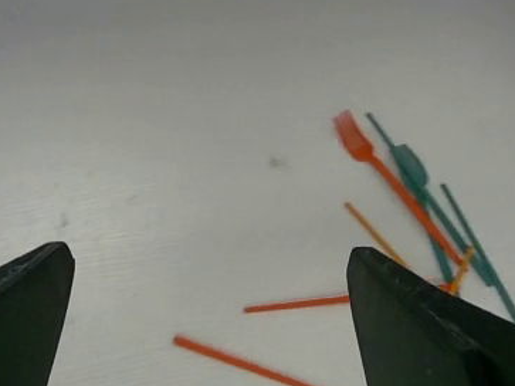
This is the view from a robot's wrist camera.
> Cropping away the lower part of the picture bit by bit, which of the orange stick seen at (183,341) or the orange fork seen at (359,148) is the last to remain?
the orange fork
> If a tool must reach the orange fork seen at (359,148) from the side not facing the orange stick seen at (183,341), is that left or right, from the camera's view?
right
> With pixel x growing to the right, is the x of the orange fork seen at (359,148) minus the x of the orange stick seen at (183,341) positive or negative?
positive
